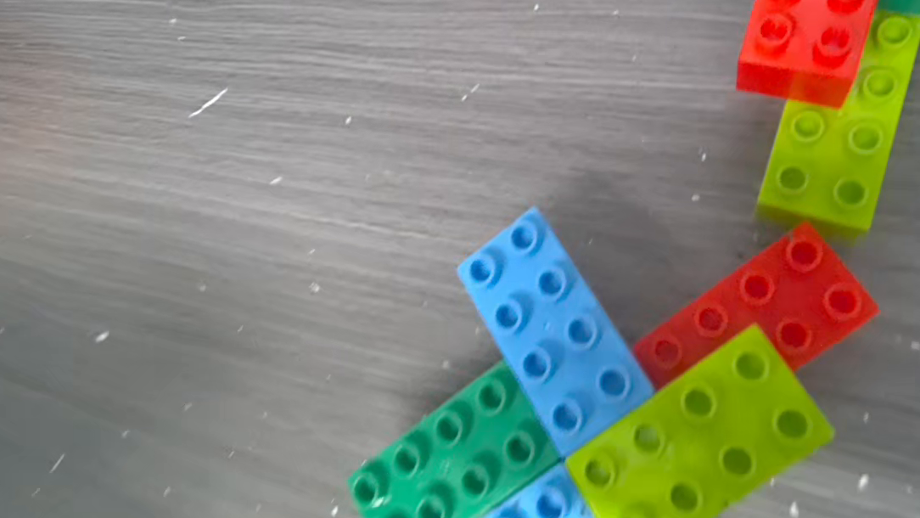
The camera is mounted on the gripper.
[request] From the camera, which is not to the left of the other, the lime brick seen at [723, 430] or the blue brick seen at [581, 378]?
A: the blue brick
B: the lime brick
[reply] B: the lime brick
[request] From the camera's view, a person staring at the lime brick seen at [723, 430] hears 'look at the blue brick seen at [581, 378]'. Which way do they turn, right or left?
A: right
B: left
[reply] B: left
